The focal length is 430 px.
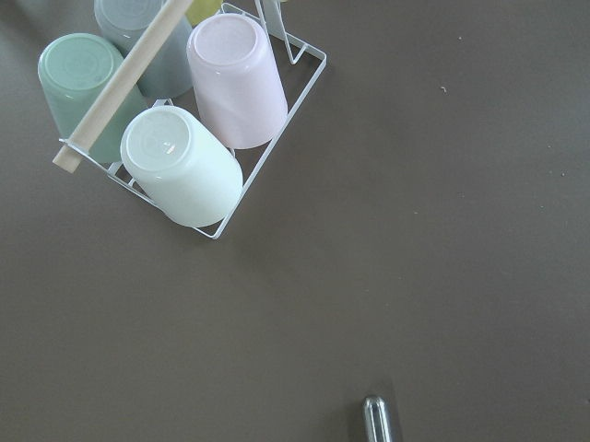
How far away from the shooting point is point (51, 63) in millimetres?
293

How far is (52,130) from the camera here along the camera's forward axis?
0.458 meters

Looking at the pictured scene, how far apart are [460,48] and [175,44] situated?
0.306 meters

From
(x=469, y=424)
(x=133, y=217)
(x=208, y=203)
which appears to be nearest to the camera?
(x=208, y=203)

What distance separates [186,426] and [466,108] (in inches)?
16.66

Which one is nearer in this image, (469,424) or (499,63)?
(469,424)

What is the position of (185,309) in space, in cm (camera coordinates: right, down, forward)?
(-10.8, 8.5, 42.1)

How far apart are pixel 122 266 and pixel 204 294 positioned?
0.088 meters

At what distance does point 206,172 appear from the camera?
299 mm

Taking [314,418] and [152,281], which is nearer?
[314,418]

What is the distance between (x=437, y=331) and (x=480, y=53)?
297mm

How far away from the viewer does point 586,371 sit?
40.1 centimetres

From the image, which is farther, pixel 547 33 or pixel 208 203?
pixel 547 33

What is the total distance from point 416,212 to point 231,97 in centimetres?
22.4

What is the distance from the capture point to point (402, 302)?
41.7cm

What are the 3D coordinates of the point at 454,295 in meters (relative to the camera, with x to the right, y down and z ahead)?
(0.154, 0.070, 0.417)

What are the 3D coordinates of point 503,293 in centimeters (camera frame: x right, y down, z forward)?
(20.2, 6.8, 41.6)

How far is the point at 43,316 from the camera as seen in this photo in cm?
42.4

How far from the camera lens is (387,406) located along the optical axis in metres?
0.401

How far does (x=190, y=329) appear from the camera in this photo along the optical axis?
418 mm

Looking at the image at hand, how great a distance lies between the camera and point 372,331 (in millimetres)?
413

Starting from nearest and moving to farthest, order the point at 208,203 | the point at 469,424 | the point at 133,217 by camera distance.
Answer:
the point at 208,203 < the point at 469,424 < the point at 133,217

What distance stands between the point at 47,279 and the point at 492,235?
44.8cm
